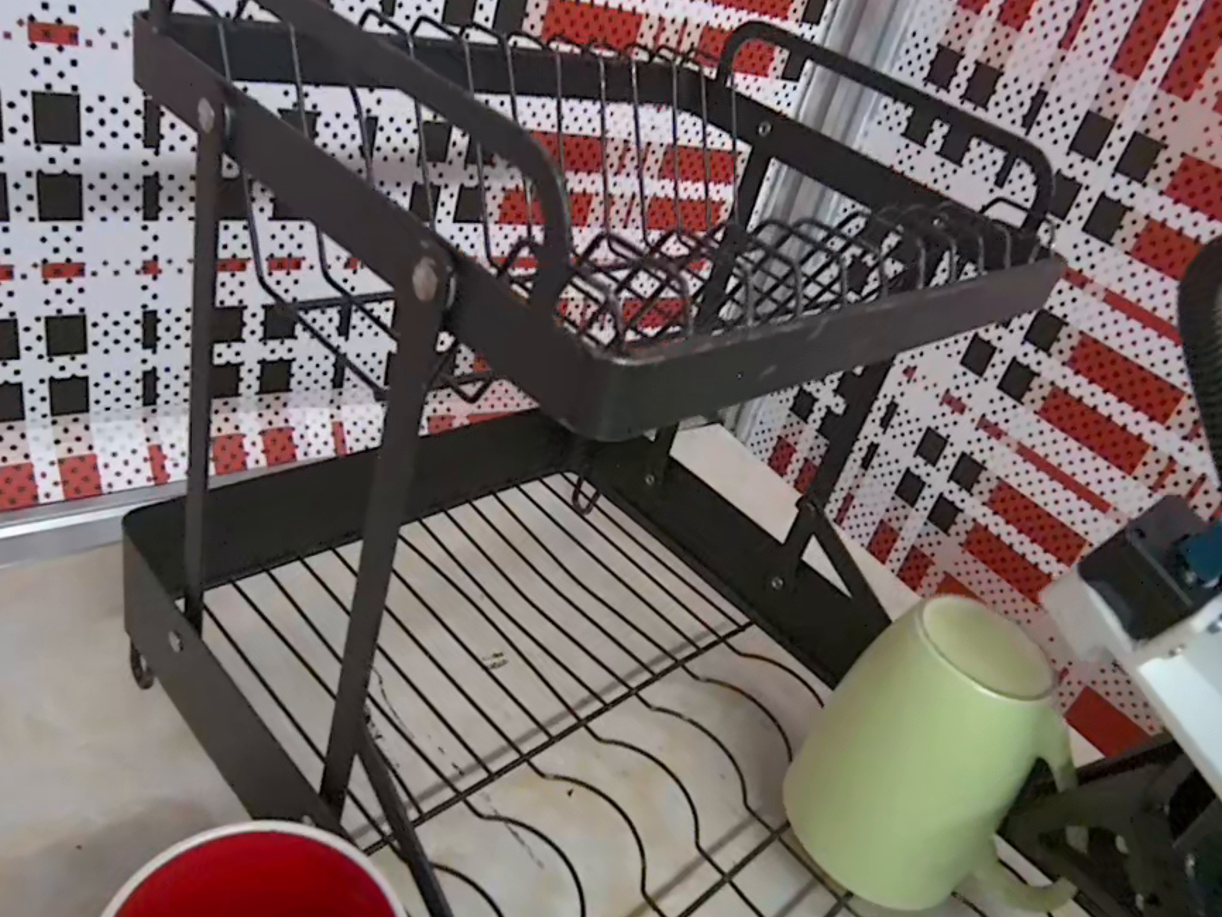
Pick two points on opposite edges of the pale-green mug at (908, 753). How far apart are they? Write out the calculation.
Real size: about 10.5 cm
Edges: (797, 753), (1071, 753)
Size in pixels = 1071 - 797 = 274 px
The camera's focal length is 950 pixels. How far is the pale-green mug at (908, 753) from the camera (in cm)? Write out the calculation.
Depth = focal length * real size / size in pixels = 950 * 10.5 / 274 = 36.4 cm
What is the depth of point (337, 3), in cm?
45.4
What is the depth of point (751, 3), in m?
0.595
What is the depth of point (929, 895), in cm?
38.7
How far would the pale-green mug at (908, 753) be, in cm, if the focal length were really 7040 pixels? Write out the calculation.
Depth = focal length * real size / size in pixels = 7040 * 10.5 / 274 = 269.8 cm
